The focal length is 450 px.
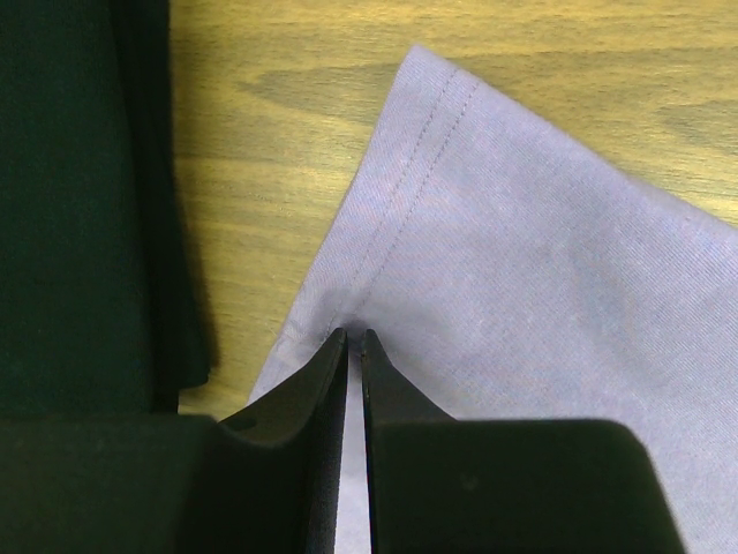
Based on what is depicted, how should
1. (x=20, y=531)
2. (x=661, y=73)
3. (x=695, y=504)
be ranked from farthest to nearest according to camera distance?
(x=695, y=504)
(x=661, y=73)
(x=20, y=531)

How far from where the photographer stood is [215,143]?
5.76 inches

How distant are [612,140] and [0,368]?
0.19 m

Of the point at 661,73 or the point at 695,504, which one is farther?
the point at 695,504

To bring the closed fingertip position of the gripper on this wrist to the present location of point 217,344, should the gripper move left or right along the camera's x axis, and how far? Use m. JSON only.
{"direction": "left", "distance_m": 0.051}

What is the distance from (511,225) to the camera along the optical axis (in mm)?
130

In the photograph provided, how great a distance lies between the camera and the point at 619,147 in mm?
123

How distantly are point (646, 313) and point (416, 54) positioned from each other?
97 mm

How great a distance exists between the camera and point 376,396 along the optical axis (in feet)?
0.29

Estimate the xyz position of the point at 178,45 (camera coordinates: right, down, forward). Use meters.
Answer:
(-0.061, -0.074, 0.141)

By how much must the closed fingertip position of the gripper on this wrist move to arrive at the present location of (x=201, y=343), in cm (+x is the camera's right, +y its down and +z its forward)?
(-5.4, 0.3, 1.0)

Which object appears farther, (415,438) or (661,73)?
(661,73)

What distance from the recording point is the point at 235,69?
13.9 centimetres

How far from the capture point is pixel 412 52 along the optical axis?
0.13 meters

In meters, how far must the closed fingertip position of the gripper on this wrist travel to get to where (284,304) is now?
0.03

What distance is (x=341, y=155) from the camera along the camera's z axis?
13.9 centimetres

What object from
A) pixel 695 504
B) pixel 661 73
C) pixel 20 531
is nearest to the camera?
pixel 20 531

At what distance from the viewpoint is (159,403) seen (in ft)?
0.48

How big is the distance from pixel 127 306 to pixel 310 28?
0.10 meters

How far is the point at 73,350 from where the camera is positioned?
0.14m

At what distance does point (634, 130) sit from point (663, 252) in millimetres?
34

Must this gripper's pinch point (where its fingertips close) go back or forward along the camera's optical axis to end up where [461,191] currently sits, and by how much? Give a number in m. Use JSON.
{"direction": "back", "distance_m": 0.019}

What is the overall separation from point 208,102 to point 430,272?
89mm

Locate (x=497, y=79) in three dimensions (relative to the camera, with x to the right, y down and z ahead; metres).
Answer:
(0.035, -0.057, 0.125)

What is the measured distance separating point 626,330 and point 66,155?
16.1cm

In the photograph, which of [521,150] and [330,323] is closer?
[521,150]

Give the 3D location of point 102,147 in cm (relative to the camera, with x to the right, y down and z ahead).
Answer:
(-7.2, -3.6, 11.9)
